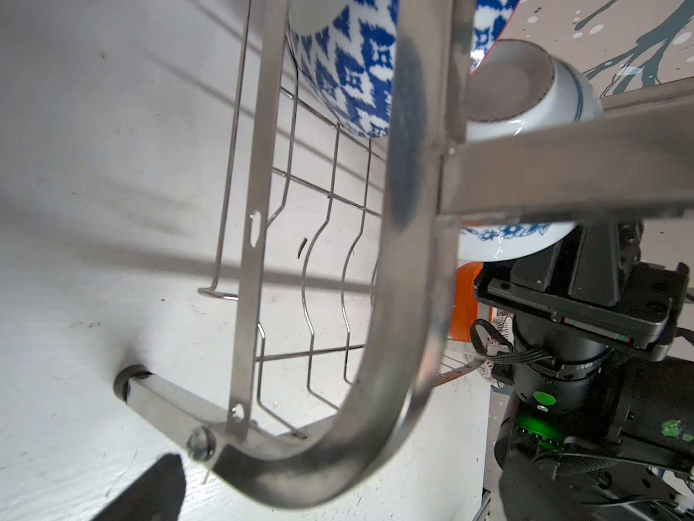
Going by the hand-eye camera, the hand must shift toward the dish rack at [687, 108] up.
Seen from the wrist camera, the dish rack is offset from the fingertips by 4.4 centimeters to the right.
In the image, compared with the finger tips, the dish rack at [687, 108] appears higher.
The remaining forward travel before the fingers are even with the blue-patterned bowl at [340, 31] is 8.4 centimeters.
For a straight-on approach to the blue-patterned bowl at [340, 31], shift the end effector 0.2 centimeters to the right and 11.1 centimeters up.
